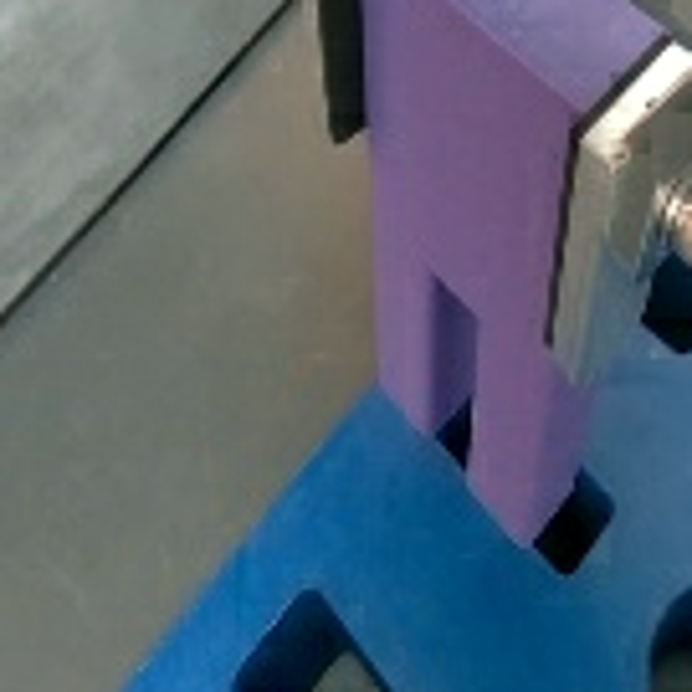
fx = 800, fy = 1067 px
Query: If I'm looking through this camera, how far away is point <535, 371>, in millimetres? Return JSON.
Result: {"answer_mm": 149}
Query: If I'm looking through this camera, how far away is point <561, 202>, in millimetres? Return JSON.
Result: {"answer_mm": 119}
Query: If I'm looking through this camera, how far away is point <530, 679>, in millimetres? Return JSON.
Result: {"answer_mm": 209}
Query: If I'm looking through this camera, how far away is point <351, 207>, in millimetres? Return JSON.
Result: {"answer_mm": 354}
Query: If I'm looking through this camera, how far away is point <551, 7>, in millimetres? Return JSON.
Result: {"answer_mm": 117}
